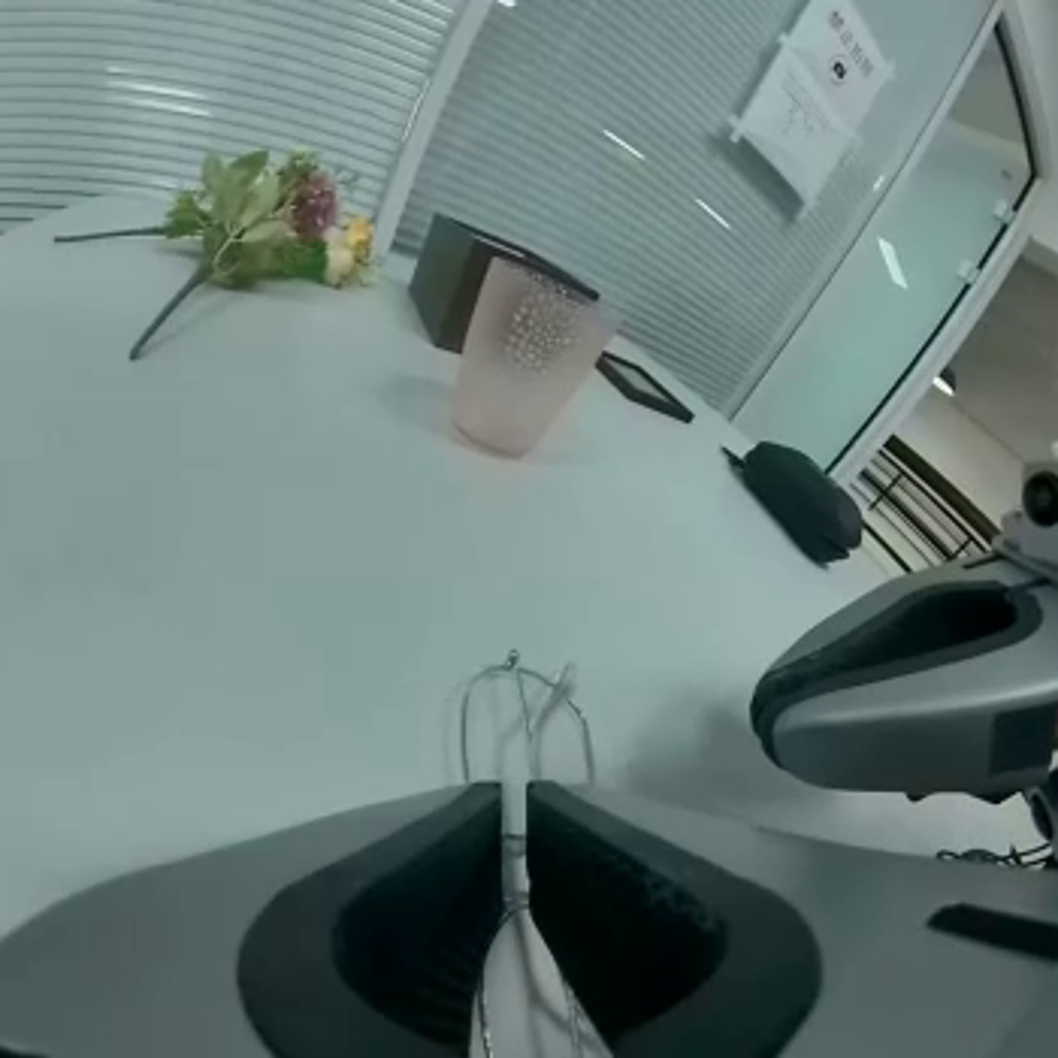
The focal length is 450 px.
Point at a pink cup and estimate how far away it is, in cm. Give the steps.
Location: (527, 358)
Opposite edges: (467, 339), (577, 390)
Size in the image = sqrt((577 - 467)^2 + (390 - 339)^2) = 121 px
True size ≈ 6.5 cm
Distance from the camera = focal length * true size / size in the image = 450 * 6.5 / 121 = 24.2 cm
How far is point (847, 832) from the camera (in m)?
0.164
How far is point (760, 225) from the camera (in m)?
0.831
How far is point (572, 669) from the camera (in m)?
0.169
